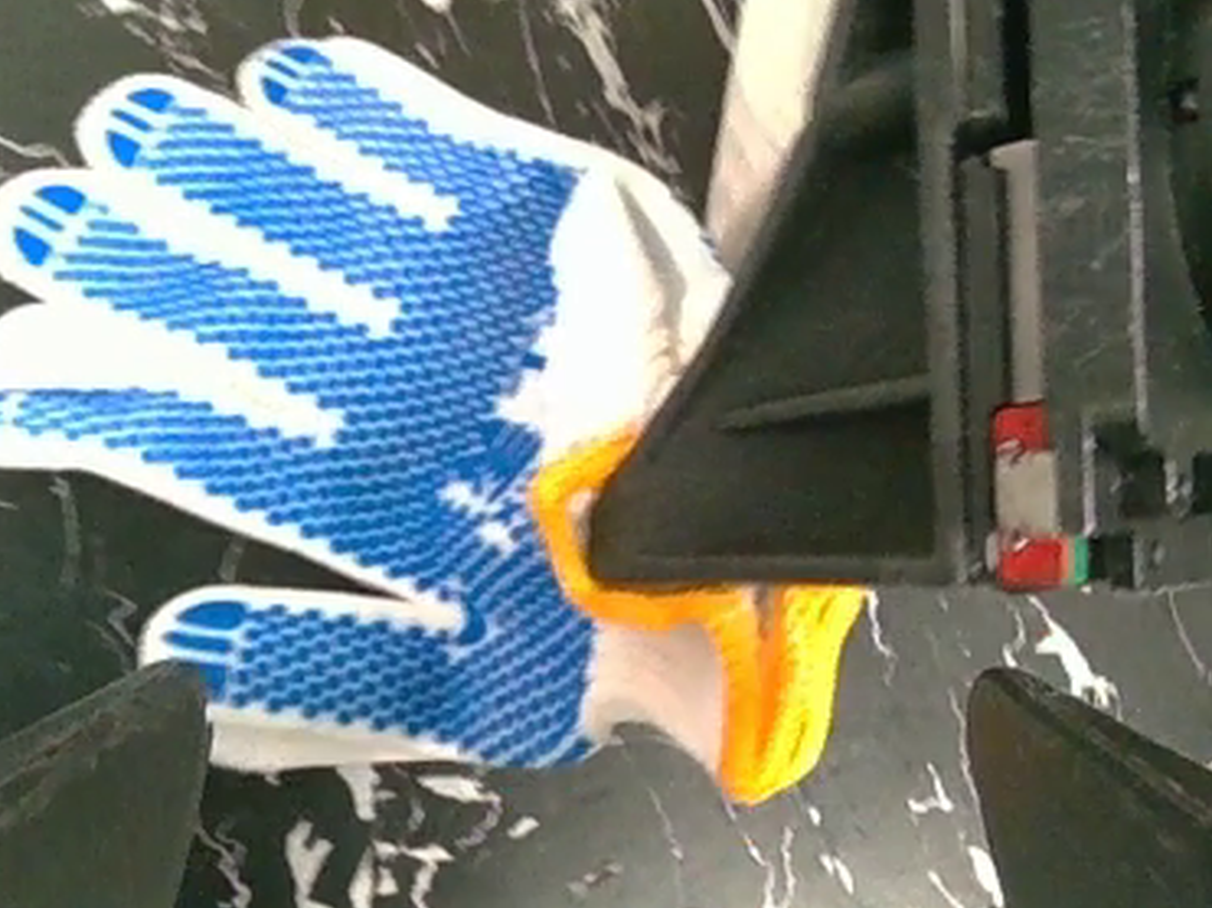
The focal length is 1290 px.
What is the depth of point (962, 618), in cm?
30.6
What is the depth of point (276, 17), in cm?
31.0
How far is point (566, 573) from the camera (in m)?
0.210
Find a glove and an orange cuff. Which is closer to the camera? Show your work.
Glove: pixel (351, 315), depth ≈ 27.1 cm
Orange cuff: pixel (782, 638), depth ≈ 19.1 cm
Comparison: 19.1 < 27.1
Closer: orange cuff
